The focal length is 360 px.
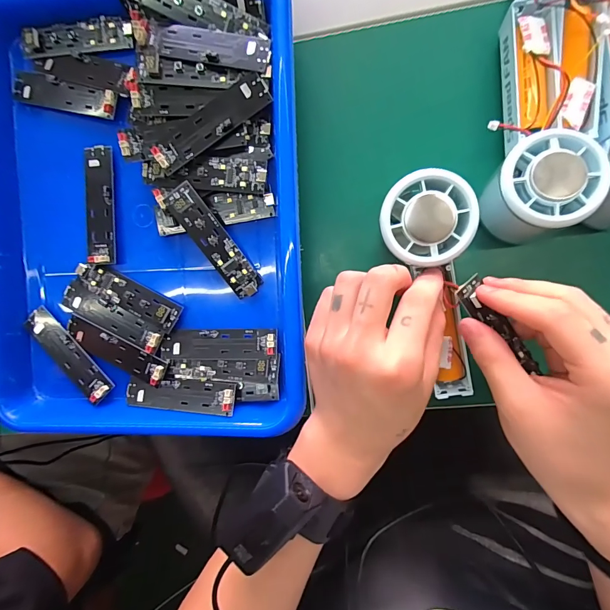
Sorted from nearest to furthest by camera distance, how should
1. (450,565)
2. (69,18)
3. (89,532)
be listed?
(69,18) < (450,565) < (89,532)

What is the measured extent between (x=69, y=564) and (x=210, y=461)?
0.505ft

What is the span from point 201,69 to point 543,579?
18.82 inches

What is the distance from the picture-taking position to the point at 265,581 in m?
0.252

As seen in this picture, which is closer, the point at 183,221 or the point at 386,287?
the point at 386,287

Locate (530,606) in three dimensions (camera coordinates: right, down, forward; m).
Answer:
(0.186, 0.249, 0.297)

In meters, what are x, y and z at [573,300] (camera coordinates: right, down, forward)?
(0.145, -0.003, 0.194)

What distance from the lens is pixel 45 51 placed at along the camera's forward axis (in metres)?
0.284

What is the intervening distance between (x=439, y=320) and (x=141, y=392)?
23.1 centimetres

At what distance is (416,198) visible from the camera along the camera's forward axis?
22.0cm

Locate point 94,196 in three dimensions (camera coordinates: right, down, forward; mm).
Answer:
(-167, -86, 285)

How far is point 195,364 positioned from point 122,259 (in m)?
0.103

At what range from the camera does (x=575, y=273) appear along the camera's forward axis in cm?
26.9

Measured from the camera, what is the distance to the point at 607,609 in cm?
25.8

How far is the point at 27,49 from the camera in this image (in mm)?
284

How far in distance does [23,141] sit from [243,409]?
0.288 m

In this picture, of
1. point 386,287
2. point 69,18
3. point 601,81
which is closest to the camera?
point 386,287

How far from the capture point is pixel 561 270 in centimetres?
27.1

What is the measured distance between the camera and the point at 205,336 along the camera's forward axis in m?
0.274

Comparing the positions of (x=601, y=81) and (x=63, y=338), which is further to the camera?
(x=63, y=338)

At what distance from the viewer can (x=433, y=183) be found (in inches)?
8.56

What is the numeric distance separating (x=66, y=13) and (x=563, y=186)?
1.212ft
